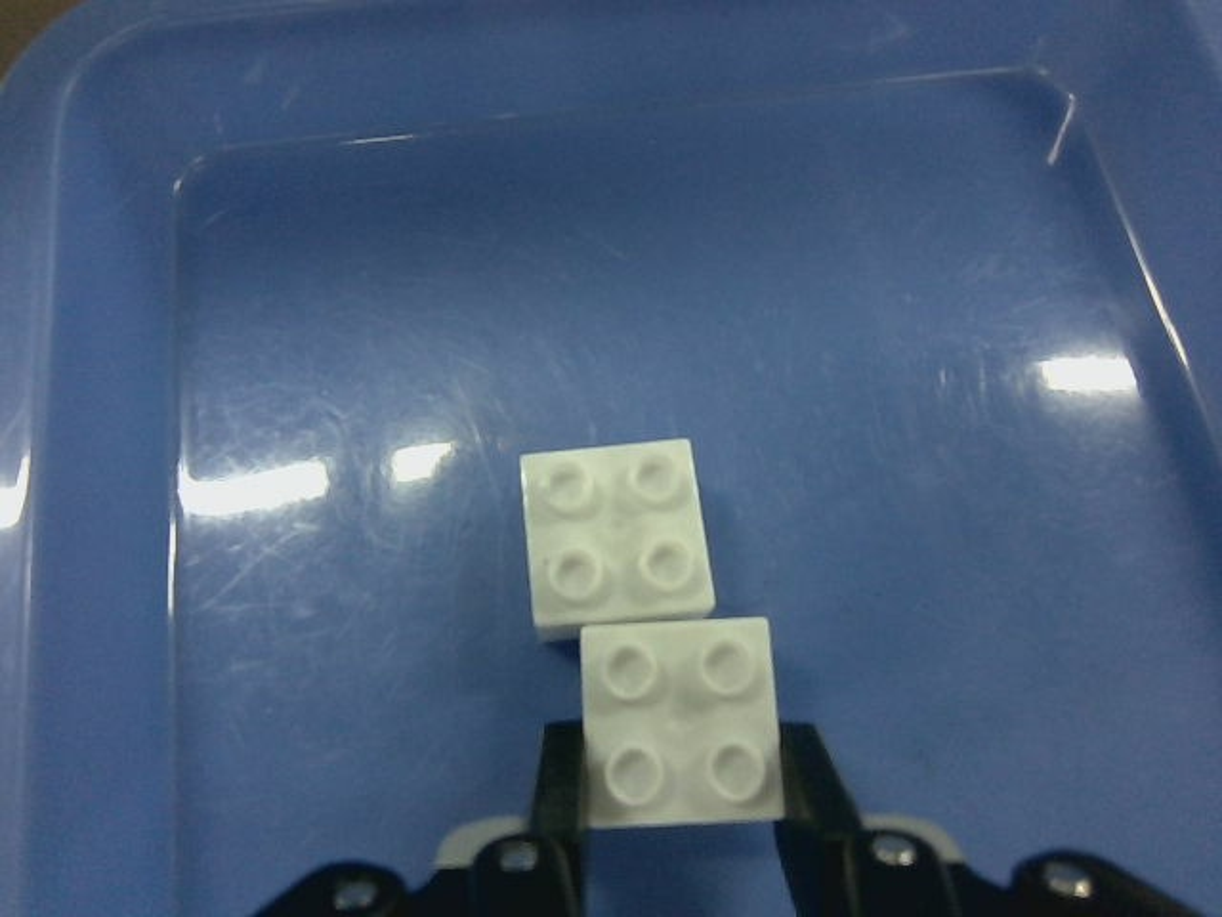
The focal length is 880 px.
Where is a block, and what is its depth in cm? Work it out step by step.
Location: (676, 692)
Edge pixels: (676, 623), (685, 822)
Size in the image = sqrt((685 - 676)^2 + (822 - 623)^2) = 199 px
Physical size: about 3.1 cm
Distance from the camera = focal length * physical size / size in the image = 880 * 3.1 / 199 = 13.7 cm
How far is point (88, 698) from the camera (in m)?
0.148
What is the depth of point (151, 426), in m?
0.177
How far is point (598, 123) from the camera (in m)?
0.210
